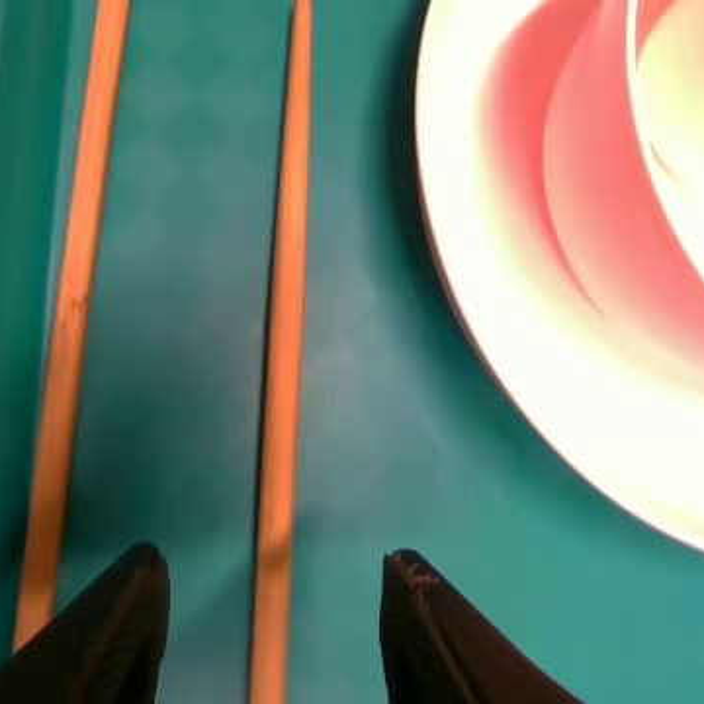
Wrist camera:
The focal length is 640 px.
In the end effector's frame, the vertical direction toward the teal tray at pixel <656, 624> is down.
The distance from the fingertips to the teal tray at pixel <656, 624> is 11.1 centimeters.
